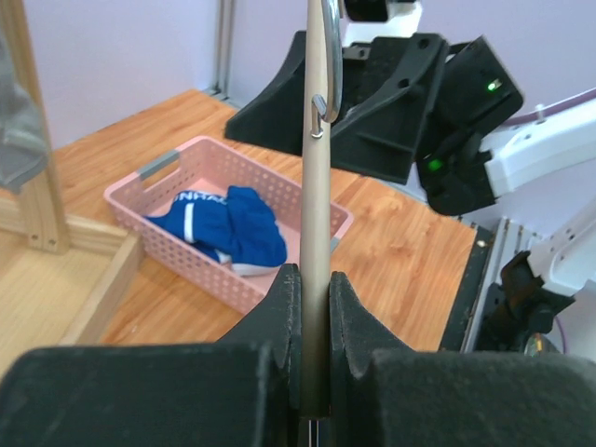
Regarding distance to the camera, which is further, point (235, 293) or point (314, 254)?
point (235, 293)

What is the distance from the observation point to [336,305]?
10.6 centimetres

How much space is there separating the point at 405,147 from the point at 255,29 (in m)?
0.747

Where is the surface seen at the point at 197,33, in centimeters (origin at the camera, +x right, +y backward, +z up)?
(-21.3, -87.2, 40.7)

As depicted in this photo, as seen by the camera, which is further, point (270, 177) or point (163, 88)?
point (163, 88)

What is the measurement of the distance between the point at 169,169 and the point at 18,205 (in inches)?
8.67

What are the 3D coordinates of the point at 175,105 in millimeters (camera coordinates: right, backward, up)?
(-262, -881, 253)

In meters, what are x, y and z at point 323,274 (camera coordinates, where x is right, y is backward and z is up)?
(0.008, -0.128, -0.016)

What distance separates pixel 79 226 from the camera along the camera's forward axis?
53.8cm

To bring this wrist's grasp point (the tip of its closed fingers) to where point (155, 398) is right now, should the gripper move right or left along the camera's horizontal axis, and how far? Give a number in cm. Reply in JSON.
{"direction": "left", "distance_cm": 2.0}

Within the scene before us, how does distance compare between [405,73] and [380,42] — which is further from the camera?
[380,42]

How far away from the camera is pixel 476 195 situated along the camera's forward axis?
15.15 inches

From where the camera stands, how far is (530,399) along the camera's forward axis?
0.030m

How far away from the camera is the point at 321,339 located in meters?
0.116

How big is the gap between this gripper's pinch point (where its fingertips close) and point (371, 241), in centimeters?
56.3

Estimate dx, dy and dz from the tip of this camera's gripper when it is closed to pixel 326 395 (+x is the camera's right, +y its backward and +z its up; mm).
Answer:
(-1, 40, -27)

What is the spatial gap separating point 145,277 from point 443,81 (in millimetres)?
446

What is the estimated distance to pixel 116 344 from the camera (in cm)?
48.7

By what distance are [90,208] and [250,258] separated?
26.4cm

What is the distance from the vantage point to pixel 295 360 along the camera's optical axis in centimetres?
6.9

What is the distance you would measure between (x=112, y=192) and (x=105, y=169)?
17.4 centimetres

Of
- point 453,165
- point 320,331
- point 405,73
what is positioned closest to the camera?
point 320,331

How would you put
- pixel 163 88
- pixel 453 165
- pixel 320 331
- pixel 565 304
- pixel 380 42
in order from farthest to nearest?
pixel 163 88
pixel 565 304
pixel 453 165
pixel 380 42
pixel 320 331

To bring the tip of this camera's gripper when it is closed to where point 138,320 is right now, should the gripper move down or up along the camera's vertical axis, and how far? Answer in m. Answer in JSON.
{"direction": "down", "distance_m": 0.102}

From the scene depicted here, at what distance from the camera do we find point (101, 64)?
707 mm

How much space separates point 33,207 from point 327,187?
484mm

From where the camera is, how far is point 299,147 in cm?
33.2
